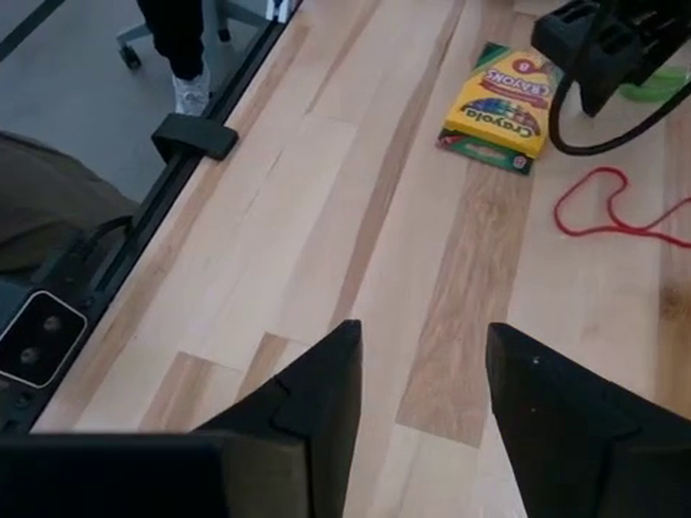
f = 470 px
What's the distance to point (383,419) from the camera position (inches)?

9.9 inches, roughly.

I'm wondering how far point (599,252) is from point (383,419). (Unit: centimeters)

approx 17.3 centimeters

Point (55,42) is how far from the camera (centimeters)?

It's 175.1 centimeters away.

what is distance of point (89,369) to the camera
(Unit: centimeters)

Estimated at 27.7 centimeters.

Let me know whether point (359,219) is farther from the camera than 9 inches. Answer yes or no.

yes

